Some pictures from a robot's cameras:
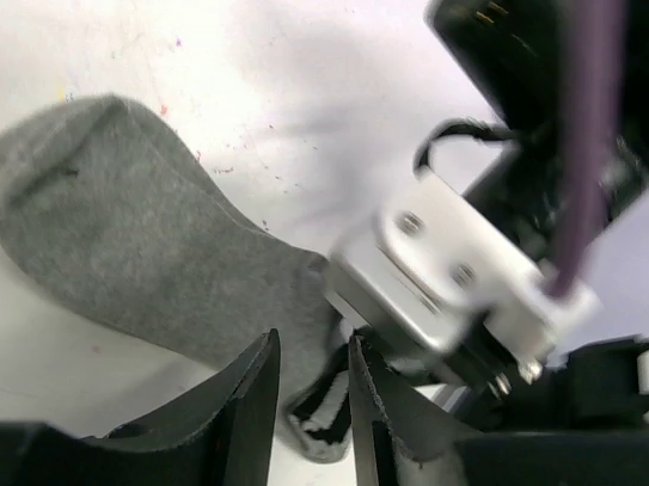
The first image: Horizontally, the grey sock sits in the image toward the left.
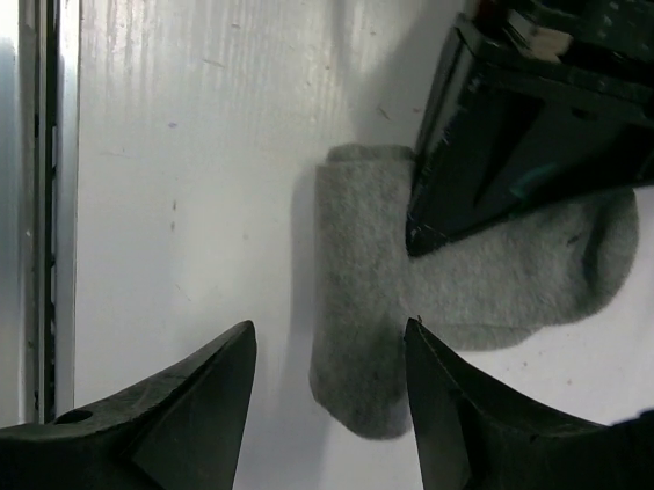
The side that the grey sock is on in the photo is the right.
